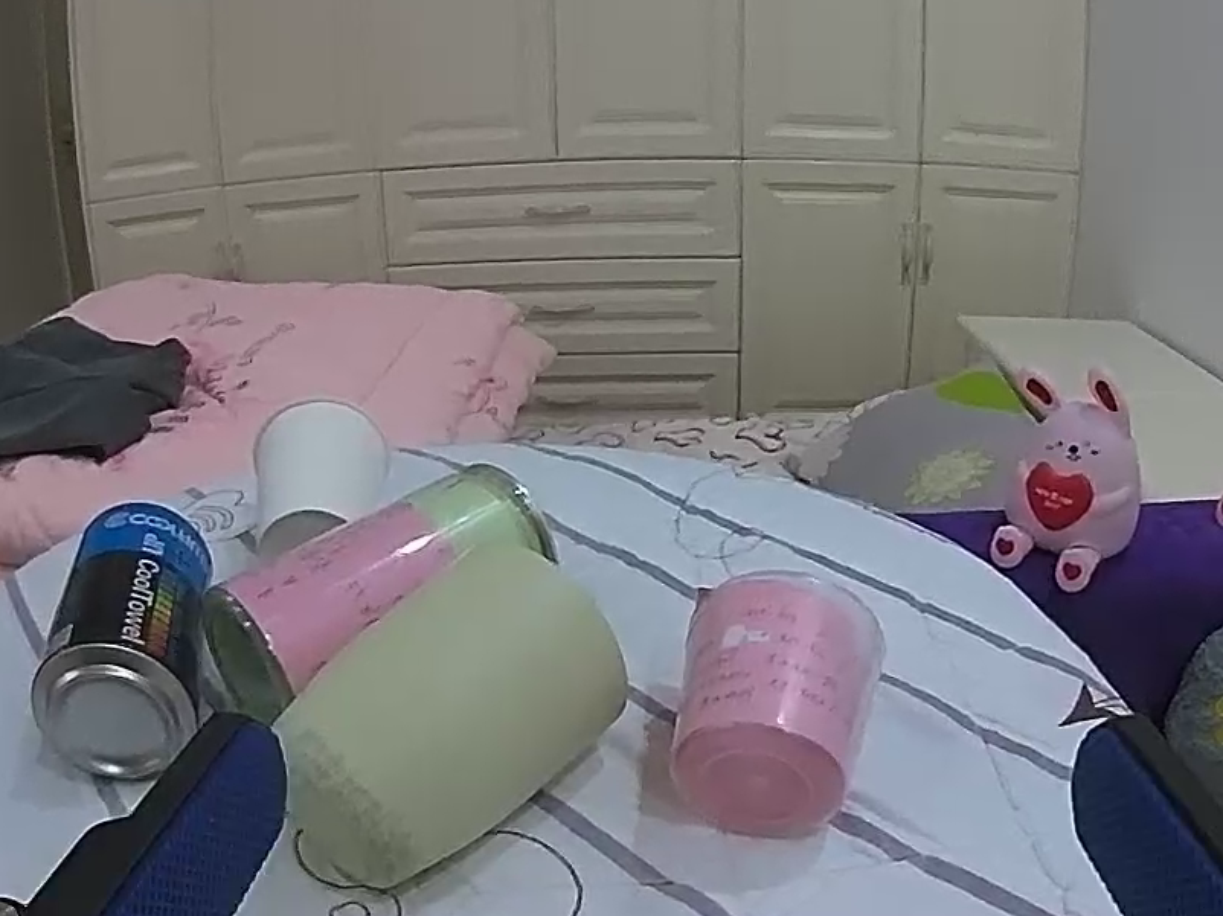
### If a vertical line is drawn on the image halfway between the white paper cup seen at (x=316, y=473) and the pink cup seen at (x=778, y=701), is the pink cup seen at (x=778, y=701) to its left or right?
right

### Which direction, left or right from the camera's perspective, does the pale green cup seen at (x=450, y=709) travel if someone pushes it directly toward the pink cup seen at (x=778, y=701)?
right

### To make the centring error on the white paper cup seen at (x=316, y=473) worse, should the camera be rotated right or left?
right

